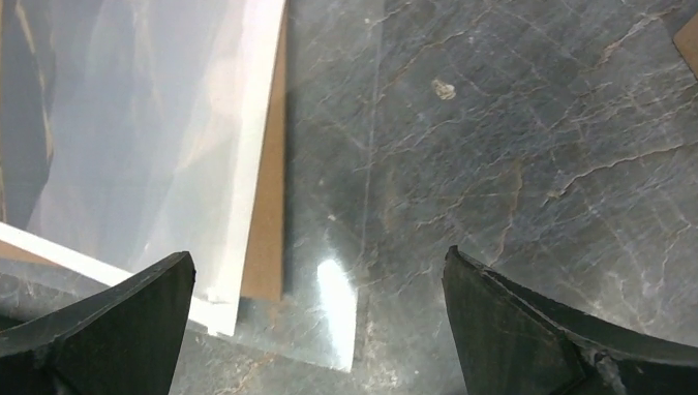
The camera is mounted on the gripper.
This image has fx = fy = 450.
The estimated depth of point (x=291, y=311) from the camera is 21 centimetres.
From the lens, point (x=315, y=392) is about 21 centimetres away.
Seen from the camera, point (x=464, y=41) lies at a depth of 18 centimetres.
